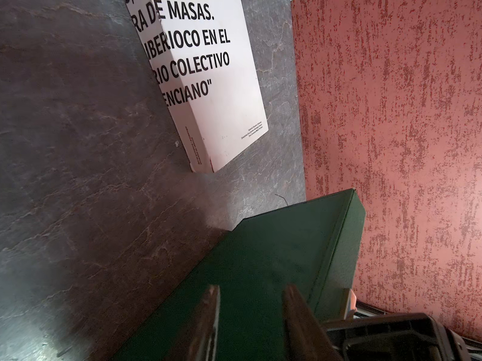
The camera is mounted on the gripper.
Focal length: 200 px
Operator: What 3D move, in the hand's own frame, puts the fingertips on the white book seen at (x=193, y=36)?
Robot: left 6.5 cm, then up 11.9 cm, then forward 21.4 cm
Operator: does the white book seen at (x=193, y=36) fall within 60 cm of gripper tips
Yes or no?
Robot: yes
